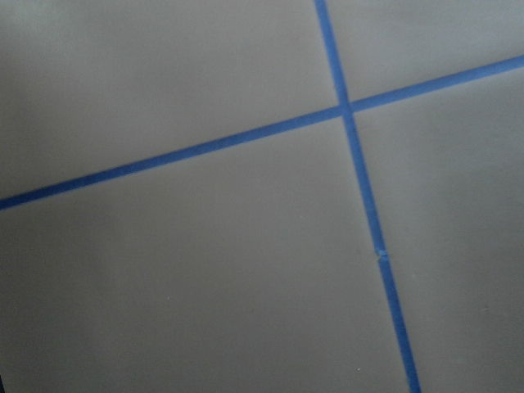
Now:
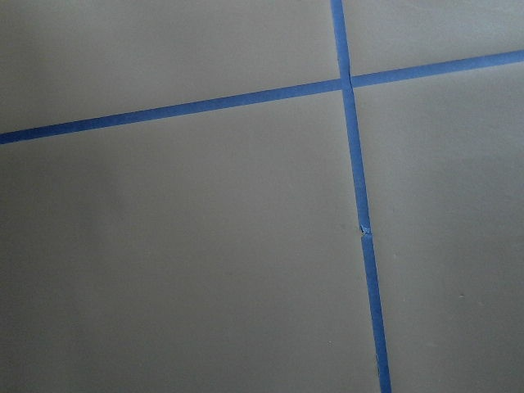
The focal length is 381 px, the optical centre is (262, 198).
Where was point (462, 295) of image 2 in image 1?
[486, 308]
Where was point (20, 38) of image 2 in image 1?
[19, 101]
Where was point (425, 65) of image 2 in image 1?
[421, 83]
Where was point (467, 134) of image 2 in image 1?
[472, 146]
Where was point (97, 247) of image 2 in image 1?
[116, 298]
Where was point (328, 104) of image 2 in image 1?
[330, 132]
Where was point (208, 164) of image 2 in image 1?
[217, 203]
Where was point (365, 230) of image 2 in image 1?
[381, 253]
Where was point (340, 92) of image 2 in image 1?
[340, 118]
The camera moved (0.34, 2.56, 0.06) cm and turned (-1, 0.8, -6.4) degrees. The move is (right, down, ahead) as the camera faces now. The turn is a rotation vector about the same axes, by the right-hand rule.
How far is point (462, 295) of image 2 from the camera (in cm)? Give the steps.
Same point in image 1: (486, 308)
Lens distortion: small
Without the rotation = (486, 308) rotated by (1, -0.8, 6.4) degrees = (465, 324)
Parallax in y = 324 - 295 = 29 px
Pixels from centre = 324 - 198 = 126 px
Depth = (focal length * move down - pixels from centre * move ahead) / parallax = (381 * 2.56 - 126 * 0.06) / 29 = (975.36 - 7.56) / 29 = 967.8 / 29 = 33.4 cm
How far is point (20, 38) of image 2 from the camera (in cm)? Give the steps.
Same point in image 1: (19, 101)
Lens distortion: small
Without the rotation = (19, 101) rotated by (1, -0.8, 6.4) degrees = (23, 66)
Parallax in y = 66 - 38 = 28 px
Pixels from centre = 66 - 198 = -132 px
Depth = (focal length * move down - pixels from centre * move ahead) / parallax = (381 * 2.56 - (-132) * 0.06) / 28 = (975.36 - (-7.92)) / 28 = 983.28 / 28 = 35.1 cm
